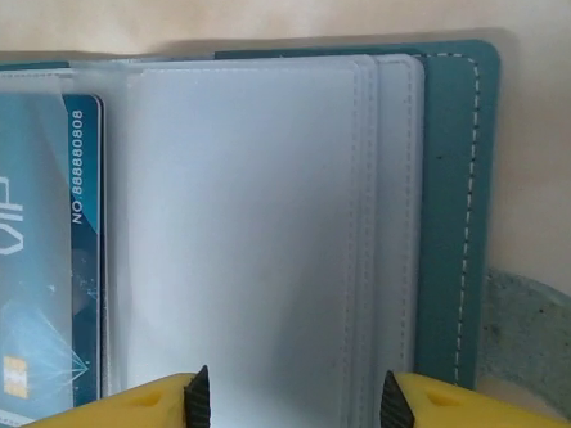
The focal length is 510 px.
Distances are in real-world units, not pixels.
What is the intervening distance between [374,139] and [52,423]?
2.72 inches

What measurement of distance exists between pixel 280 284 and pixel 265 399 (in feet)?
0.083

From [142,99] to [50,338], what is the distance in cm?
6.6

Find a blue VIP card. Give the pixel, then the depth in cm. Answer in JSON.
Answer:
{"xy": [10, 240], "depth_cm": 12.9}

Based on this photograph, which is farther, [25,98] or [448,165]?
[25,98]

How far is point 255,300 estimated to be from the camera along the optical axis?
0.105 metres

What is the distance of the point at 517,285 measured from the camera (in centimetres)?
9.5

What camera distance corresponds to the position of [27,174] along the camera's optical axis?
0.123 metres

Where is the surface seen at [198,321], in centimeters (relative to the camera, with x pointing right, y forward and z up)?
(-1.9, 11.0, -2.3)

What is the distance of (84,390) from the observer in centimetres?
12.6

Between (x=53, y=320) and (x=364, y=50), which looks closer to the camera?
(x=364, y=50)

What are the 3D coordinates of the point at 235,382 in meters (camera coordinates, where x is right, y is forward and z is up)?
(-0.011, 0.109, -0.036)

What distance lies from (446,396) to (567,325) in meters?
0.031

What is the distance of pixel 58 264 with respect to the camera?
123 millimetres

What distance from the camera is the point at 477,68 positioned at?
89mm

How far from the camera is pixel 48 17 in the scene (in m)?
0.133

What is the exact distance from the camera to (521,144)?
0.303 feet
